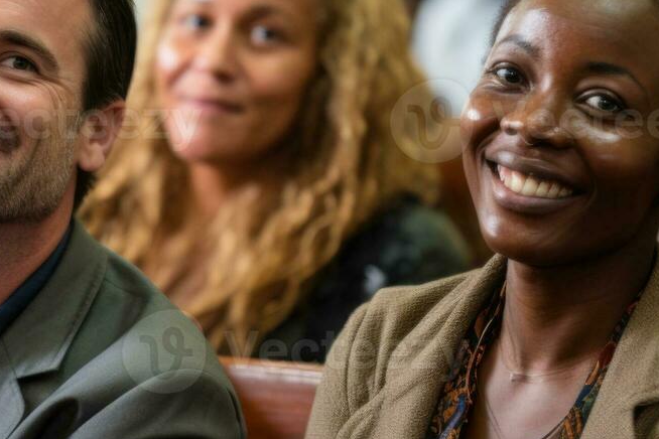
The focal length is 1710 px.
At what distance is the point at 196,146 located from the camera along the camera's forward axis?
277 cm

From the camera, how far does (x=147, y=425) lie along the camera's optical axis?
1.79 meters

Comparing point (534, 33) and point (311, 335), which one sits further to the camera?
point (311, 335)

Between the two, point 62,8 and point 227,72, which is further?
point 227,72

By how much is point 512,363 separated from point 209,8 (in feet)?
3.88

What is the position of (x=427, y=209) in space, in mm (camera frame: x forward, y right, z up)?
(2822, 161, 16)

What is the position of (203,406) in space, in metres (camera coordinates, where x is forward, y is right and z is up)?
(1.85, -0.14, -0.20)

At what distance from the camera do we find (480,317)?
1.85 m

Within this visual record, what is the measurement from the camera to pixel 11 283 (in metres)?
1.92

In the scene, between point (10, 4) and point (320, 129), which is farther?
point (320, 129)

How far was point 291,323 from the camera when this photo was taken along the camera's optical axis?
8.90ft

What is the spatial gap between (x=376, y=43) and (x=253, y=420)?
0.90 m

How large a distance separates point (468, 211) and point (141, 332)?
1462mm

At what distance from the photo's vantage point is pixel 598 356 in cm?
174

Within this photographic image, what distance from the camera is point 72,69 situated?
1.93m

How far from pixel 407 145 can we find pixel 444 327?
1129 millimetres

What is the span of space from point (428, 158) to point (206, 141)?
422 mm

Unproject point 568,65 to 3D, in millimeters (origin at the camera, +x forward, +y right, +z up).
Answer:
(1692, 235, 151)

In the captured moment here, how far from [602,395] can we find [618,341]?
0.08 metres

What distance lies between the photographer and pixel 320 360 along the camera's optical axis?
2676 millimetres

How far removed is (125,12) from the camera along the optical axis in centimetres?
203
